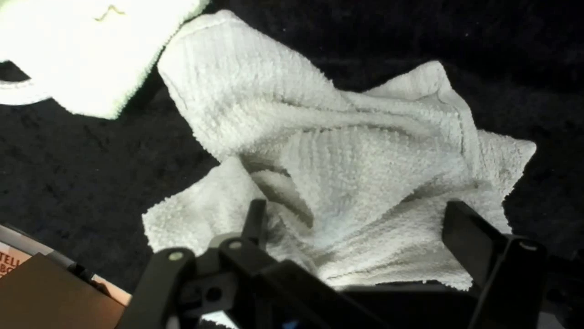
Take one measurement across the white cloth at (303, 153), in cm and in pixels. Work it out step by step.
True size ≈ 16.4 cm
Edges: (193, 131), (506, 194)
Size in the image = √((506 − 193)² + (194 − 131)²) = 319 px
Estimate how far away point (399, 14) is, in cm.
17.4
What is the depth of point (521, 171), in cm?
17.4
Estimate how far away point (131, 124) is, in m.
0.21
